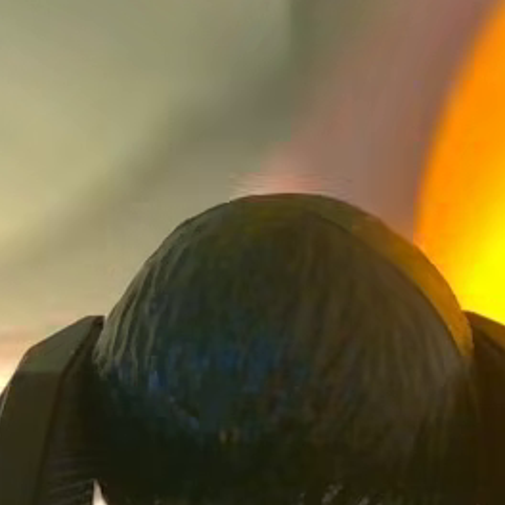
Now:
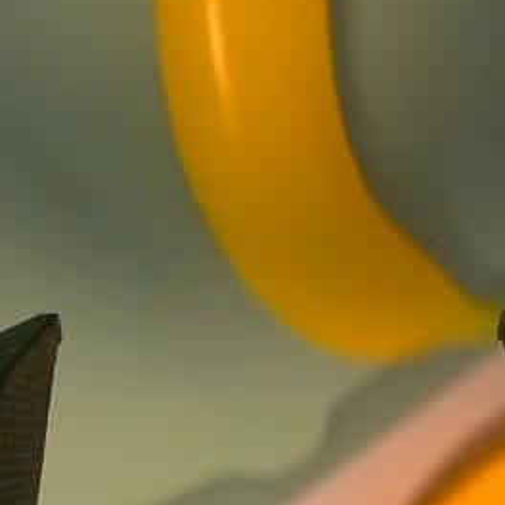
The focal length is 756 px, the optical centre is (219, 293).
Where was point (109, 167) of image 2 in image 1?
out of view
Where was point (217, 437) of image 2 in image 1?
[193, 60]
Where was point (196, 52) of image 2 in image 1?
out of view
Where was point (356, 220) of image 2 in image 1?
out of view
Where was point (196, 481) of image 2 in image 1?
[191, 125]
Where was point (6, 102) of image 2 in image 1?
out of view
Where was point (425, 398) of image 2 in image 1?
out of view
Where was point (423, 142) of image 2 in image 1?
out of view
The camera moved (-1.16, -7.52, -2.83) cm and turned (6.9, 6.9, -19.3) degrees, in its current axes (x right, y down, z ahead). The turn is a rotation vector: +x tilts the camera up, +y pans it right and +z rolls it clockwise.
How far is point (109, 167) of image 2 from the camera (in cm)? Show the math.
Match in image 1: out of view, so can't triangulate
Depth by eye ≈ 17.3 cm
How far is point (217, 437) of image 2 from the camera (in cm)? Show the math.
Match in image 1: (193, 60)
Lens distortion: small
Corrected for the turn = (193, 60) rotated by (-6.9, -6.9, 19.3) degrees = (167, 143)
Shift in y = 143 - 437 = -294 px
Pixels from centre = 143 - 293 = -150 px
Depth = (focal length * move down - pixels from centre * move ahead) / shift = (756 * (-7.52) - (-150) * (-2.83)) / (-294) = (-5685.12 - 424.5) / (-294) = -6109.62 / (-294) = 20.8 cm
